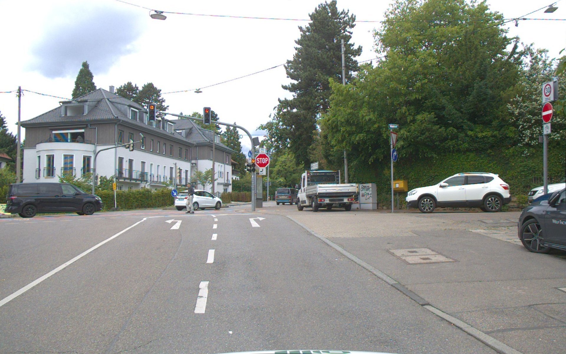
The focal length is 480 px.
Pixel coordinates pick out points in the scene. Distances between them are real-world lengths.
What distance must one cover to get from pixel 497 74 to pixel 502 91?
164 cm

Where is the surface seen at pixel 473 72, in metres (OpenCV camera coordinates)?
(8.57, -4.46, 21.92)

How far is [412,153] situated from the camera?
24.3 meters

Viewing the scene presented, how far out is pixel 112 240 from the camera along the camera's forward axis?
11823 mm

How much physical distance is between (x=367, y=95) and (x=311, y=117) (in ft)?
44.8

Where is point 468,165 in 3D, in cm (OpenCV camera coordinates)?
(862, -41, 2265)

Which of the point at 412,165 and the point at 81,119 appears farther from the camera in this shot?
the point at 81,119

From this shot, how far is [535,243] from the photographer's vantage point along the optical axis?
889 cm

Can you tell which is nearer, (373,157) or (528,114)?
(528,114)

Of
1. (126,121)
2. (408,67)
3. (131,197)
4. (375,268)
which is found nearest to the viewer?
(375,268)

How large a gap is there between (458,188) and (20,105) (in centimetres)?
3466

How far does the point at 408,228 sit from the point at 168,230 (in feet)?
22.6

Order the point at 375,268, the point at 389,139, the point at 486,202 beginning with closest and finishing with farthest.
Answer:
the point at 375,268 → the point at 486,202 → the point at 389,139

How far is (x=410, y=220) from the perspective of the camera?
1563 cm

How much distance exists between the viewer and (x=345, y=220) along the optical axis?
16.2 meters

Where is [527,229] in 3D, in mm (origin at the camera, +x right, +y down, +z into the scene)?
(4504, 998, 8950)

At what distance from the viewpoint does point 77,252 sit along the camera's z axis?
9.89 m

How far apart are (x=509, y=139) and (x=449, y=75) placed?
3.88 meters

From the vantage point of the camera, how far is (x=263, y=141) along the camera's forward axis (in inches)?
1651

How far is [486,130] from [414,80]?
4.18 meters

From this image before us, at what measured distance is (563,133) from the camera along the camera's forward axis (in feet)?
68.4

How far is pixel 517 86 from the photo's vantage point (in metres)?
20.9
